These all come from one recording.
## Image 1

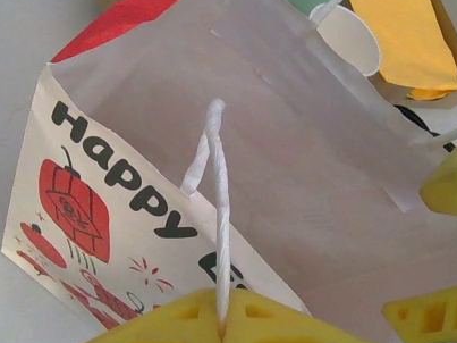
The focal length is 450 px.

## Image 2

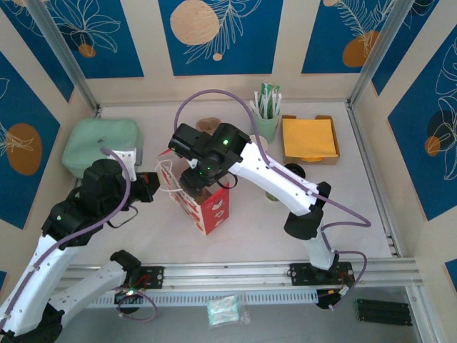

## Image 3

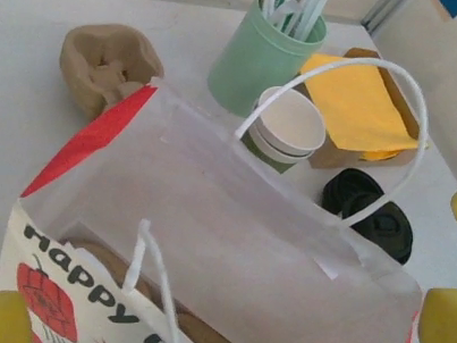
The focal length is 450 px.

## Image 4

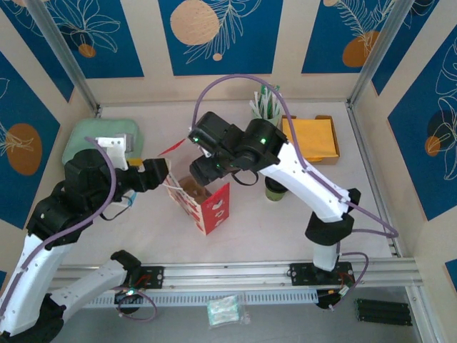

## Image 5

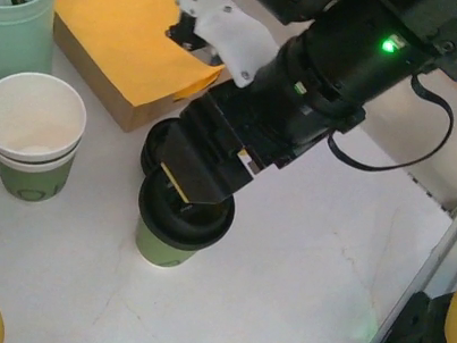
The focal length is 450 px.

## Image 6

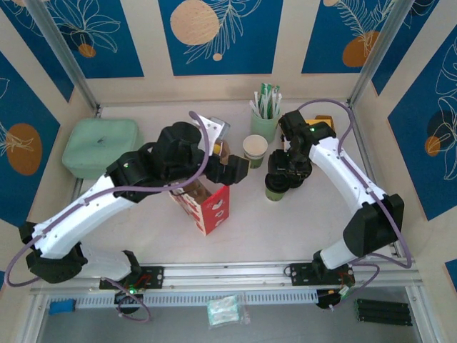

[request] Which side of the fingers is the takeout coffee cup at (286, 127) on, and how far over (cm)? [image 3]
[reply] right by 7.3
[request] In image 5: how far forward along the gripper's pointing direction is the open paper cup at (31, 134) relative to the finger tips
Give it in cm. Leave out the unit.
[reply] 35.3
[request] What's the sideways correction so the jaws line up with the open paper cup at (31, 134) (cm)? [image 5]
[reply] left by 19.7
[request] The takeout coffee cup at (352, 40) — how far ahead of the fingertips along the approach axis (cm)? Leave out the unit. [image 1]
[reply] 40.0
